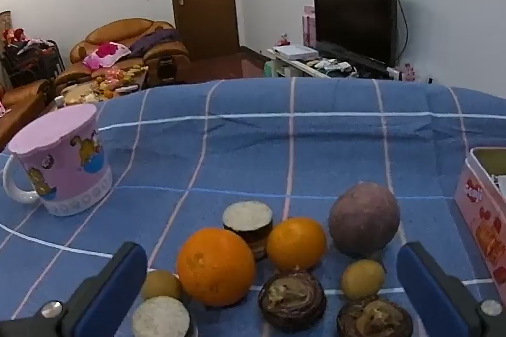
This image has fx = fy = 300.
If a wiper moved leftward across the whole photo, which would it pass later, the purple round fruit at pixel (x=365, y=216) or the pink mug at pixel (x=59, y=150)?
The pink mug

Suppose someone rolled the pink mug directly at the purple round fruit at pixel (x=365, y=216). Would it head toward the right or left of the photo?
Right

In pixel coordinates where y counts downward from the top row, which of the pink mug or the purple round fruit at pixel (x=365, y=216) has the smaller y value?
The pink mug

